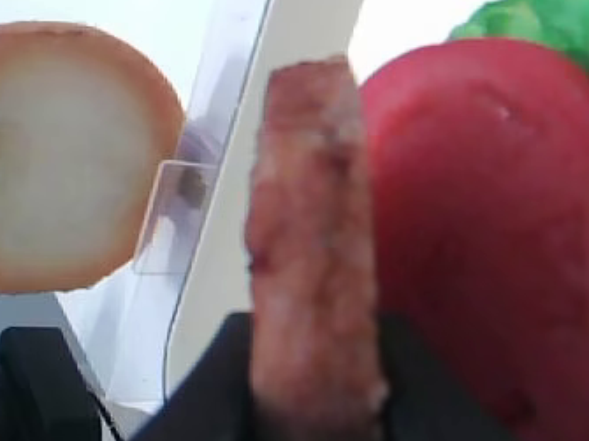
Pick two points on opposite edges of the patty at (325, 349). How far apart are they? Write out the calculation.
Real size ≈ 1.4 cm
Edges: (253, 351), (379, 348)
Size in the image = √((379 - 253)² + (351 - 348)²) = 126 px
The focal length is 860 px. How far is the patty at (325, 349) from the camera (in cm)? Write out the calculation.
Depth = focal length · real size / size in the image = 860 · 1.4 / 126 = 9.6 cm
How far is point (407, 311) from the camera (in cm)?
16.2
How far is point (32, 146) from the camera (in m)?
0.28
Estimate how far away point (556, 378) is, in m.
0.14
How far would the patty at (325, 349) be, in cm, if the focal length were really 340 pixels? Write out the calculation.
Depth = focal length · real size / size in the image = 340 · 1.4 / 126 = 3.8 cm
